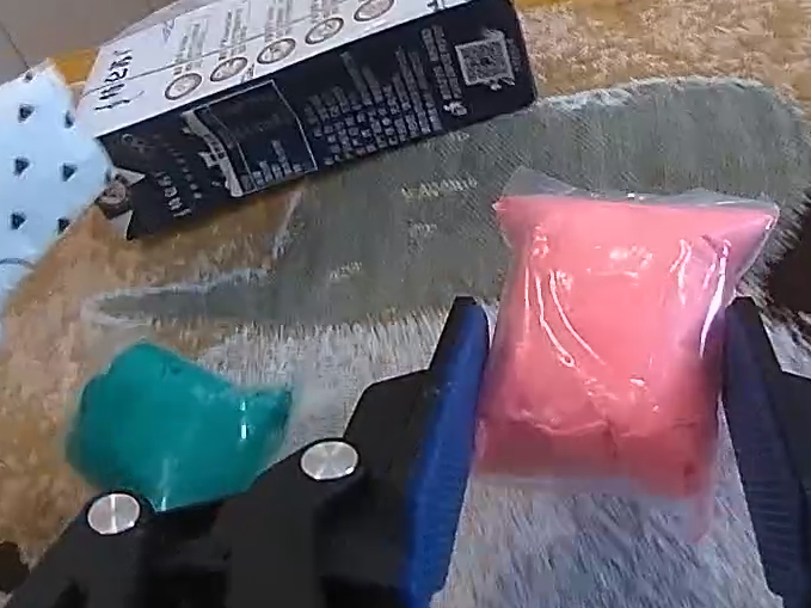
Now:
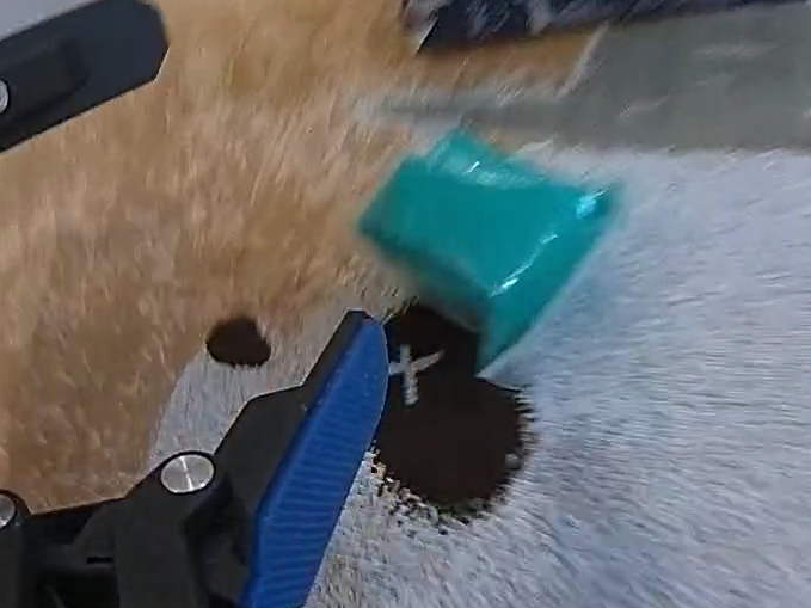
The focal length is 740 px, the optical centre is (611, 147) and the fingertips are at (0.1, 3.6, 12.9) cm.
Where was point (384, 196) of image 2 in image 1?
[75, 421]
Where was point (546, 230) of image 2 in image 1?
[215, 448]
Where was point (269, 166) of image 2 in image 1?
[14, 380]
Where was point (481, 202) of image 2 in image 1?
[156, 420]
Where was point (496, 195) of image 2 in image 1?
[169, 411]
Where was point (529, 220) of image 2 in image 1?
[199, 438]
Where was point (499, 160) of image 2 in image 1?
[181, 368]
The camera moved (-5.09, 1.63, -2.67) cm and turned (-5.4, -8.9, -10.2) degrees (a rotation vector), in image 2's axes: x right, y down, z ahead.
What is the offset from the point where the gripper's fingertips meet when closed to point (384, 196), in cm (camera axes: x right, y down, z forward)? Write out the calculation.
Match in image 1: (75, 421)
Lens distortion: too large to triangulate
Estimated depth ≈ 17.3 cm
Right of the camera ≈ -5.5 cm
Down from the camera ≈ 1.2 cm
From the fingertips = (right, down, depth) - fingertips = (-5.5, 1.2, 17.3) - (0.1, 3.6, 12.9) = (-5.6, -2.4, 4.4) cm
Would closing now pinch that exact spot? no
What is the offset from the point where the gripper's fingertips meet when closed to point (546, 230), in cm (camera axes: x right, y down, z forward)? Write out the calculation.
Match in image 1: (215, 448)
Lens distortion: too large to triangulate
Estimated depth ≈ 16.3 cm
Right of the camera = (x - centre x) · depth / focal length = (546 - 611) · 16.3 / 740 = -1.4 cm
Down from the camera = (y - centre y) · depth / focal length = (230 - 147) · 16.3 / 740 = 1.8 cm
From the fingertips = (right, down, depth) - fingertips = (-1.4, 1.8, 16.3) - (0.1, 3.6, 12.9) = (-1.5, -1.8, 3.4) cm
Would closing now pinch that exact spot? no
